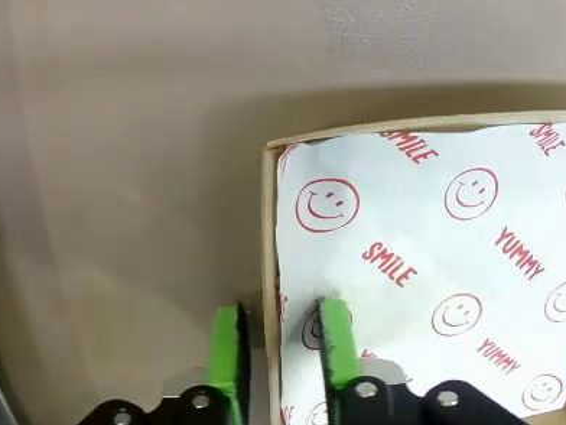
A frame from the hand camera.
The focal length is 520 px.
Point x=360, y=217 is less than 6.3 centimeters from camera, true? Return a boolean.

false

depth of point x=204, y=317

16.5 centimeters

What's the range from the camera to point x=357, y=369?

11.4 centimeters

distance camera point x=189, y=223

15.1 centimeters

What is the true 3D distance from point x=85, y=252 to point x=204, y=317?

4.3 centimeters

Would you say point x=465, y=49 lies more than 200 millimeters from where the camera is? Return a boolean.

false

